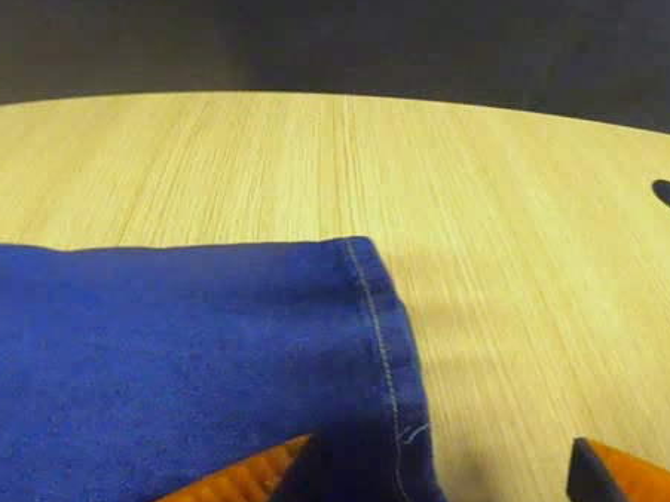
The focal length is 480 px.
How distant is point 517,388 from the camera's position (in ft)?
0.653

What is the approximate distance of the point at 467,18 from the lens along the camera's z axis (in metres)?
0.332

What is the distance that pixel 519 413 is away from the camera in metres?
0.190

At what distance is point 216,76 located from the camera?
1.362 ft

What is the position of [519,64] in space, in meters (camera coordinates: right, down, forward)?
(0.151, -0.185, 0.358)

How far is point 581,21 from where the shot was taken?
313mm

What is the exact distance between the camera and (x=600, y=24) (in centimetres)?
31.0

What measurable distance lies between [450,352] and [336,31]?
1.021 ft

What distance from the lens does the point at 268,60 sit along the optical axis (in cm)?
39.9

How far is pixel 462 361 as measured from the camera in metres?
0.211

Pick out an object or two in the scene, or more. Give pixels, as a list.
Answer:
- jeans (124,391)
- table (541,272)

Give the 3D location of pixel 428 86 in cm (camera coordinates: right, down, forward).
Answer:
(7.8, -16.7, 39.6)

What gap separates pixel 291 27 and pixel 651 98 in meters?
0.338

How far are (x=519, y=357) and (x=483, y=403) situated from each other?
0.034m
